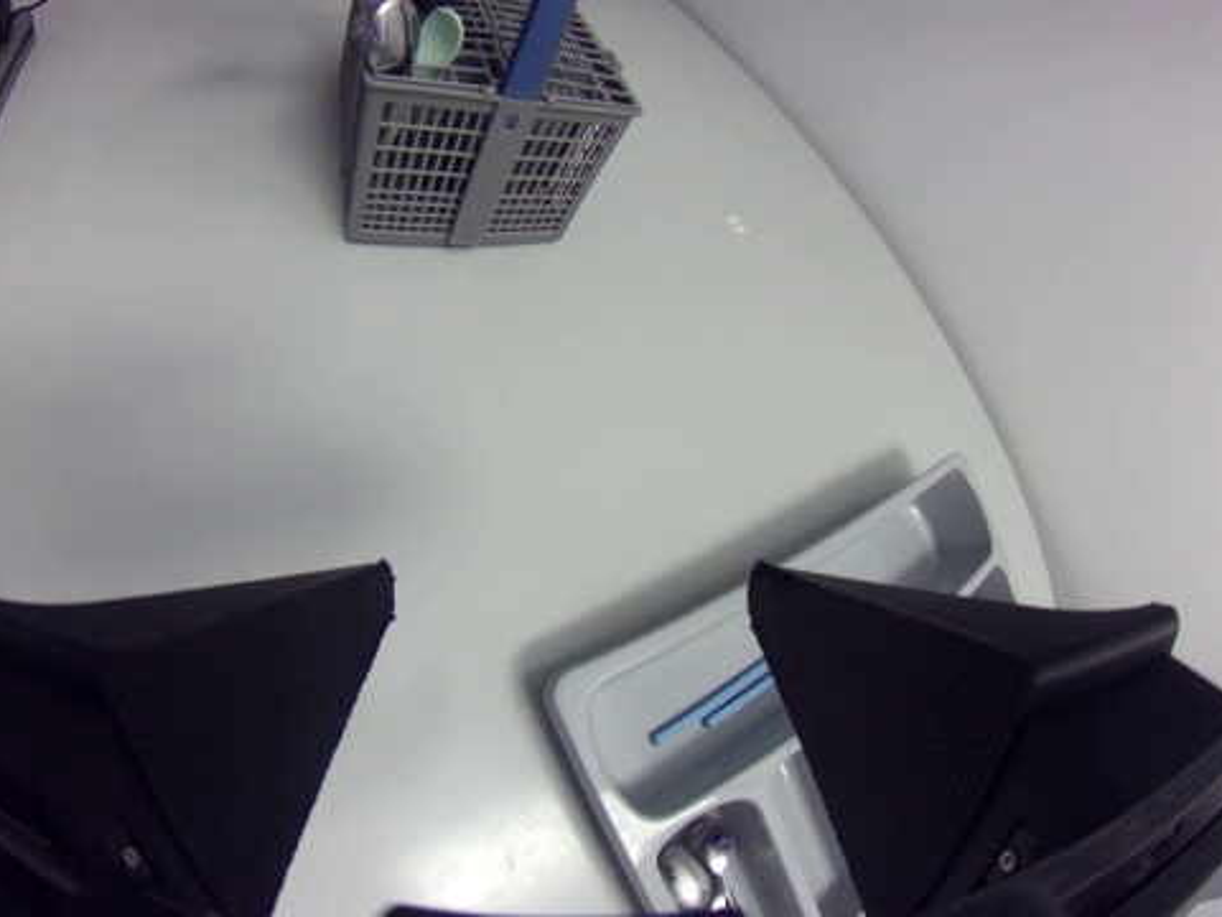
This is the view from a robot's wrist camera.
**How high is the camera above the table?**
26.7 centimeters

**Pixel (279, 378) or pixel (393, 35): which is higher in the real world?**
Pixel (393, 35)

